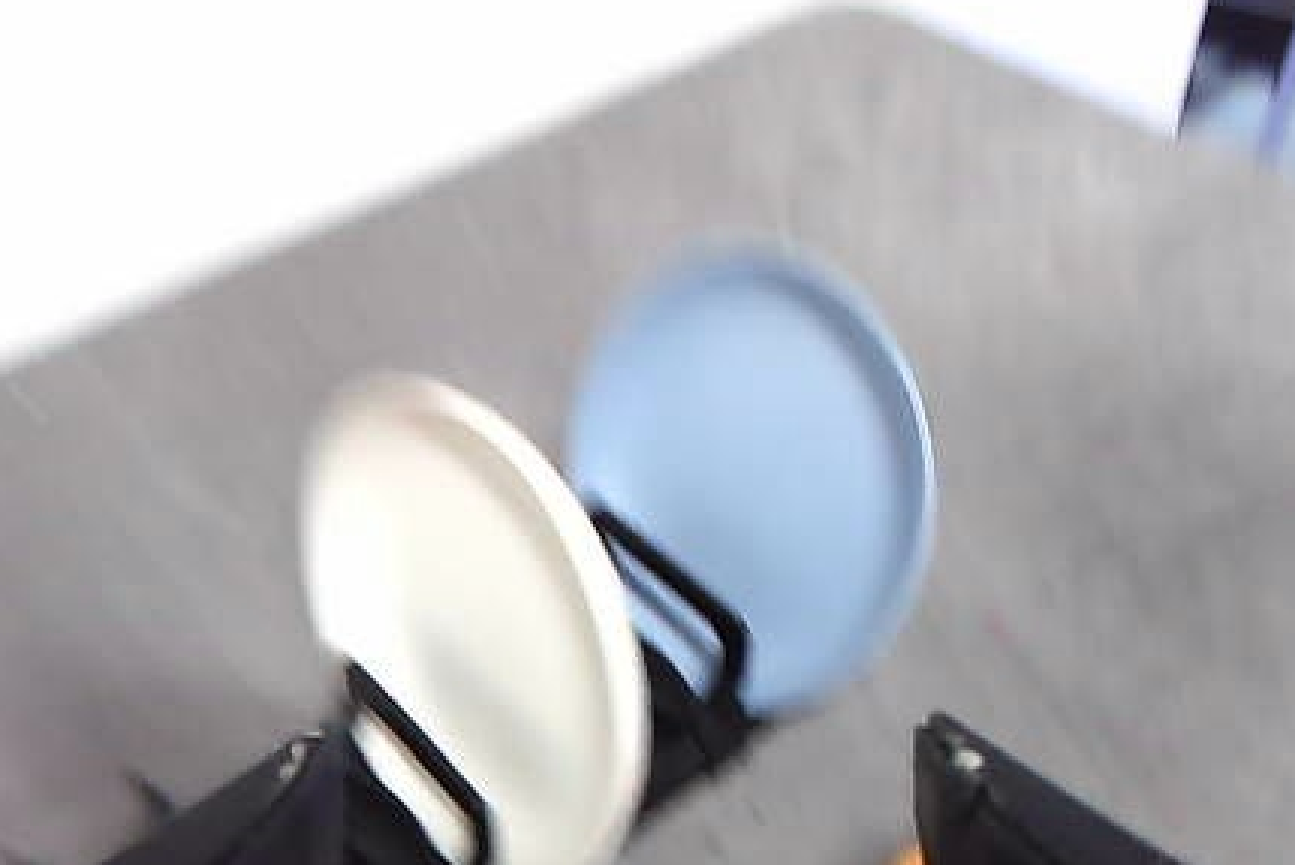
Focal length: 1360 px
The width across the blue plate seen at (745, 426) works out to 19.3cm.
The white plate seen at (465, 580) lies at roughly 54.8cm from the camera.
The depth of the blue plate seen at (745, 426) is 61.8cm.
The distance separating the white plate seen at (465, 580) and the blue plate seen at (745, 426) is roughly 15.2cm.
